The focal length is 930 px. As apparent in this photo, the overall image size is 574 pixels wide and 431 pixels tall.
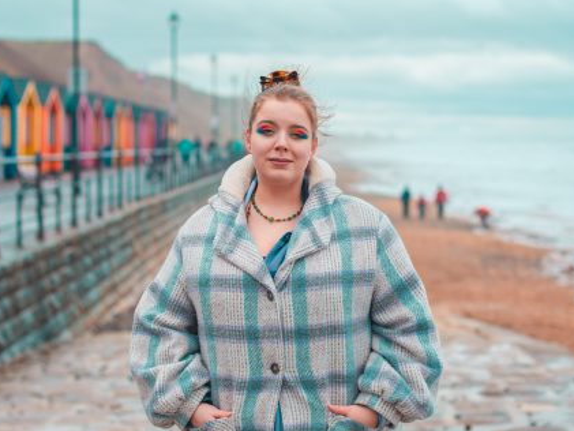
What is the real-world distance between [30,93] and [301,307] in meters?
28.5

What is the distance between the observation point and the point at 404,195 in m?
36.4

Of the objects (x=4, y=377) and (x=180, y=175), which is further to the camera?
(x=180, y=175)

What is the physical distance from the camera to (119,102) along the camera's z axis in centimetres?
4179

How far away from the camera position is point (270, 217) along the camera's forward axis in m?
2.49

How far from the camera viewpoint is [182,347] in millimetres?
2435

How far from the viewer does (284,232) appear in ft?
8.06

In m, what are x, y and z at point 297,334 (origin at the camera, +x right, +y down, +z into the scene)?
(0.03, 0.30, 2.35)

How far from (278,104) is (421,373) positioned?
791 millimetres

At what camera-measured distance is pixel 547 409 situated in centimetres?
669

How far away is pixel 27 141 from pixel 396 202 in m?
20.9

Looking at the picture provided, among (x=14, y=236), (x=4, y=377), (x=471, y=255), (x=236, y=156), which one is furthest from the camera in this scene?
(x=236, y=156)

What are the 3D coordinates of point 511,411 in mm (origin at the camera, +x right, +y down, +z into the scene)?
(1609, 1400, 6686)

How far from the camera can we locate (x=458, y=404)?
6.96m

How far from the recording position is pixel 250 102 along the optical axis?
2.57 metres

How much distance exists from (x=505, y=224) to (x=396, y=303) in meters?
35.0

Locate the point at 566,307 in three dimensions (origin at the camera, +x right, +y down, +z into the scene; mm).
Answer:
(4881, 1607, 16315)

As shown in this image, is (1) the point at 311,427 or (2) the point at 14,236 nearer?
(1) the point at 311,427

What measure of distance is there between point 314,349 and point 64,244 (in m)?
10.0

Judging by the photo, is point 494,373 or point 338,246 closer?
point 338,246

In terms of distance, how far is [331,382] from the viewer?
93.8 inches

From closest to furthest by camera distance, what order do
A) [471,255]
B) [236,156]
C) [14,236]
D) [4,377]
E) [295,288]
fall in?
[295,288] < [4,377] < [14,236] < [471,255] < [236,156]

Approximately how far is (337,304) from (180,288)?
0.42 m
